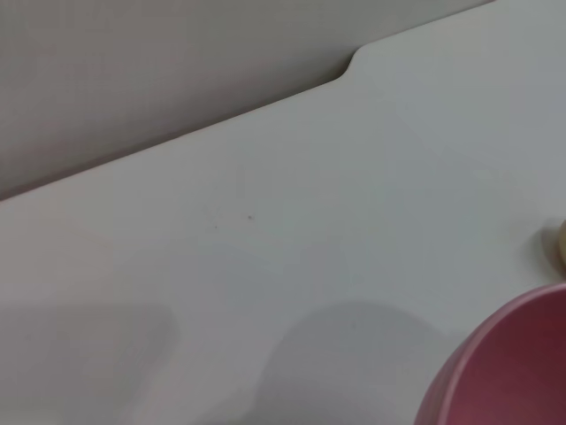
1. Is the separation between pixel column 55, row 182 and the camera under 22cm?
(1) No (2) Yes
1
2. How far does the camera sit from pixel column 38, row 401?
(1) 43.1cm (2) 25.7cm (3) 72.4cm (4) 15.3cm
2
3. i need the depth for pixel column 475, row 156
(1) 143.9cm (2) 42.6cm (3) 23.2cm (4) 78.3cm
2
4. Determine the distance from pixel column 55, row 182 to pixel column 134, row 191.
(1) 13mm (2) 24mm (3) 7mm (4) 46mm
4
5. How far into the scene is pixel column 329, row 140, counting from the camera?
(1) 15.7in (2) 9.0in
1
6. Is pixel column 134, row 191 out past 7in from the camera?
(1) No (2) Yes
2
